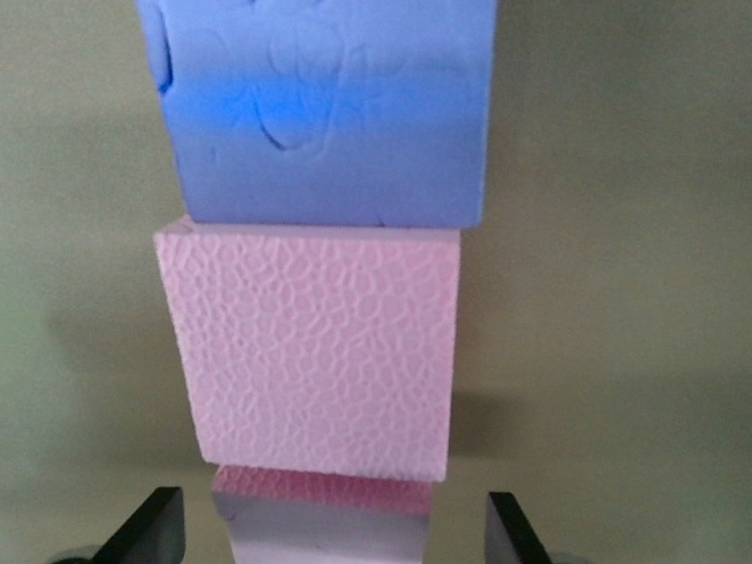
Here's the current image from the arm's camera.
For the hand to aim right at the pink block located at [315, 331], up or down according to its camera?
up
From where this photo was taken, how far away is the pink block located at [315, 331]? [cm] Just the number.
11.1
What vertical jog, in the gripper's frame, puts the fingertips in line with the indigo-purple block located at [315, 111]? [cm] Just the number. Positive means down.
-10.6
Can you tell how far the indigo-purple block located at [315, 111] is from the camera? [cm] Just the number.
9.2
How far do the fingertips need to slide left or right to match up with the pink block located at [315, 331]? [cm] Just the number. Count left as positive.
0.1
